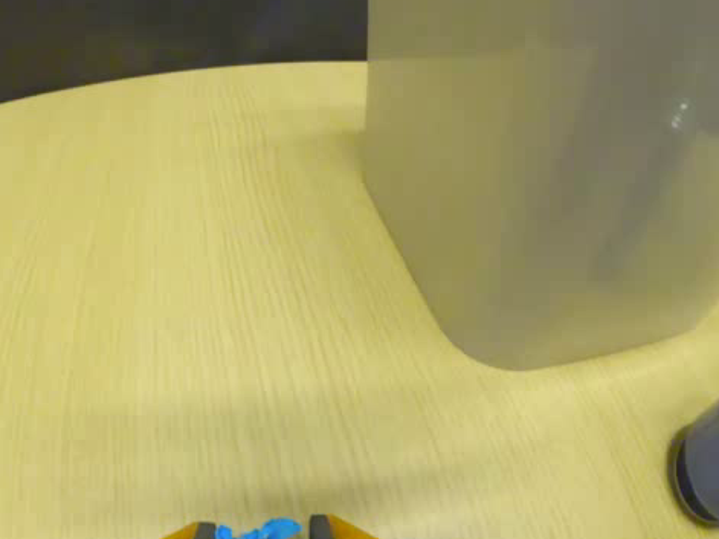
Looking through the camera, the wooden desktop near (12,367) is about 165 millimetres away.
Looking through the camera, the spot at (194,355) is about 186 millimetres away.
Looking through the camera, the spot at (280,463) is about 156 millimetres away.
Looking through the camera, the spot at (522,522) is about 150 millimetres away.
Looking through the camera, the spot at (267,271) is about 227 millimetres away.
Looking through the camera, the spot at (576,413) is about 189 millimetres away.
